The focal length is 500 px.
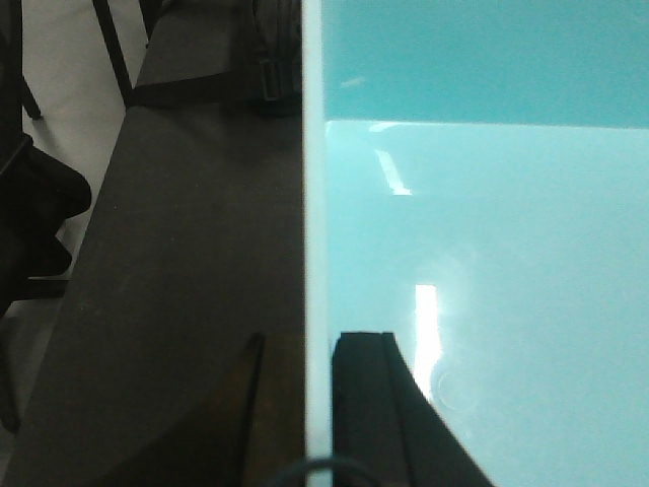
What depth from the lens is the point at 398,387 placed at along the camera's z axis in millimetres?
85

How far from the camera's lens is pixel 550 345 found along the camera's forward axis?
0.180 m

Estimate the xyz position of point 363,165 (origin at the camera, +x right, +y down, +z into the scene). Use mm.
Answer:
(21, -23, 210)

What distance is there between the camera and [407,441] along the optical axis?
0.238ft

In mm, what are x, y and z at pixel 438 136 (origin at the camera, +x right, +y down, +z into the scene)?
(54, -36, 216)

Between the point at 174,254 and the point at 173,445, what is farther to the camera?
the point at 174,254

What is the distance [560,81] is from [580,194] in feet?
0.153

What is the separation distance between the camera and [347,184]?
0.206m

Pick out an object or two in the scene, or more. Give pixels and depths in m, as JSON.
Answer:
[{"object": "blue bin", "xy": [487, 255], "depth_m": 0.196}]

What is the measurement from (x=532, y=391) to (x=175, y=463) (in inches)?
5.53

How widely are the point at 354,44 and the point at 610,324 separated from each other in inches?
5.50

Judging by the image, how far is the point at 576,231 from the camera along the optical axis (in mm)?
204

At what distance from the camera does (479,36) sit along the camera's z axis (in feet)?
0.605

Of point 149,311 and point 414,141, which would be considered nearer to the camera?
point 414,141

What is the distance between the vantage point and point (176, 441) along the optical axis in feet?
0.236

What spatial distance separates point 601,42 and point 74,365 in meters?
0.514

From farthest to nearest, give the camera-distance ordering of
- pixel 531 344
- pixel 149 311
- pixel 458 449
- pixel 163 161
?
pixel 163 161
pixel 149 311
pixel 531 344
pixel 458 449

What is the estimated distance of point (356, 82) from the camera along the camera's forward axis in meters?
0.200
